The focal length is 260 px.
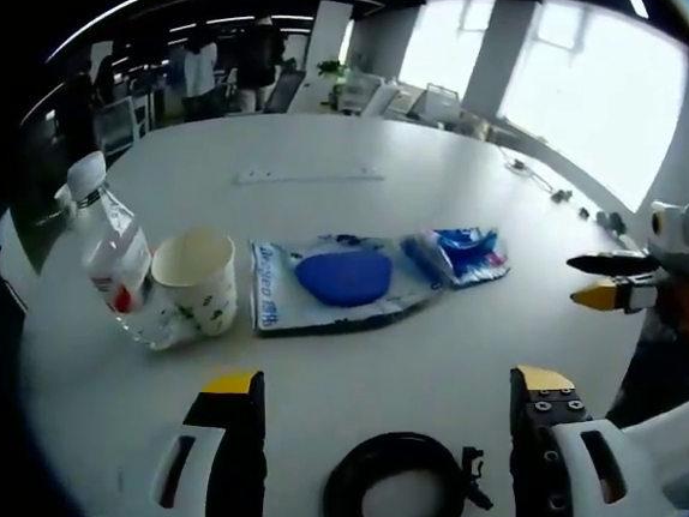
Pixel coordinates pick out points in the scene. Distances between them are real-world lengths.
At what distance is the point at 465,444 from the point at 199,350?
251 mm

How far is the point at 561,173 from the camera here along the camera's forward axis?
1.519 m

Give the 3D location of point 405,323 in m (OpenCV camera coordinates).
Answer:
(0.062, 0.067, 0.252)

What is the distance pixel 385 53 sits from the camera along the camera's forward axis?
3.593 meters

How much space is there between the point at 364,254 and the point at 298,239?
89mm

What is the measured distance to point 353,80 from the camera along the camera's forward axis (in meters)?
2.569

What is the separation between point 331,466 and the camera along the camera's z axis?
0.472ft

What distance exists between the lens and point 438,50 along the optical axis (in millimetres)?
2560

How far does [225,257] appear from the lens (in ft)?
0.603

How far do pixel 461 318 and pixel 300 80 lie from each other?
1.432m

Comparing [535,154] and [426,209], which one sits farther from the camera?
[535,154]

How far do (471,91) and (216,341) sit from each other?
326.2 centimetres

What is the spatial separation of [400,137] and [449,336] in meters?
0.749

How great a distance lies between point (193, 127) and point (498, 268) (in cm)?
97.3

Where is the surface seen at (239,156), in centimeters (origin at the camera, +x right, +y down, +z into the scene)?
(-24.3, -22.8, 51.0)

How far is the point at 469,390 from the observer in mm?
198

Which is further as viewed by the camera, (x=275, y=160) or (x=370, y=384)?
(x=275, y=160)

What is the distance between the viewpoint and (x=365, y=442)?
0.159m

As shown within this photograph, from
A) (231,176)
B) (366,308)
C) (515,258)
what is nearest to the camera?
(366,308)

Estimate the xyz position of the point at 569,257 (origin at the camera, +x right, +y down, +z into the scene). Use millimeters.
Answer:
(511, -7, 416)

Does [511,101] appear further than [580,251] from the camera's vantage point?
Yes

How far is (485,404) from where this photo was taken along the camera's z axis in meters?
0.186

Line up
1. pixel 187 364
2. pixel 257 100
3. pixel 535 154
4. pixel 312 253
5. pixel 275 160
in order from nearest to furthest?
pixel 187 364
pixel 312 253
pixel 275 160
pixel 535 154
pixel 257 100
